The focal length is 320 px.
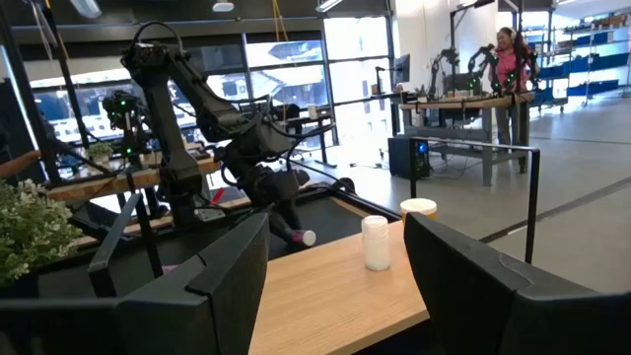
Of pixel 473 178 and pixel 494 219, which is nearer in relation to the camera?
pixel 494 219

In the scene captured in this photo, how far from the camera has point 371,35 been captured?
12.243ft

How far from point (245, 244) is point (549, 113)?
17.839 feet

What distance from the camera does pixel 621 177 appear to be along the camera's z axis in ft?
8.903

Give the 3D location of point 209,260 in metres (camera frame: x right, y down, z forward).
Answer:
(-0.023, 0.019, 0.072)

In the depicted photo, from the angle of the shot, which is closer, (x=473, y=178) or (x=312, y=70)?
(x=473, y=178)

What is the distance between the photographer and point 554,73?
3.996m

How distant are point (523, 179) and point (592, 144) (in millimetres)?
1502

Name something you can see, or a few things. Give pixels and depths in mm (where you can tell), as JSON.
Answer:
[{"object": "capped bottle", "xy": [308, 238], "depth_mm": 627}, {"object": "person", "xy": [509, 54], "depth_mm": 2719}, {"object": "light-wood shelf", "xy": [335, 295], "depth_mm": 385}, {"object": "white bottle", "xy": [375, 243], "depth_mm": 423}, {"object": "white-capped bottle", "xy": [417, 206]}]

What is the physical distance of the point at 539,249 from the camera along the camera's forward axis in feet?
6.016

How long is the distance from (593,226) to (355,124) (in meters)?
2.407

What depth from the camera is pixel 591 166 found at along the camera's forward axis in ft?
9.908

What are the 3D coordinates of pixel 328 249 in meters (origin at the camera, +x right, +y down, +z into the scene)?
(0.024, 0.114, 0.496)

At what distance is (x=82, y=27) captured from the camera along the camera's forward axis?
2.889 metres

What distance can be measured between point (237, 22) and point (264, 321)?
357.5 centimetres

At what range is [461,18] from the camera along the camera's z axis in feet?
10.993

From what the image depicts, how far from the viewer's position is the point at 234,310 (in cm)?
7.2

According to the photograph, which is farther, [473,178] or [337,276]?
[473,178]
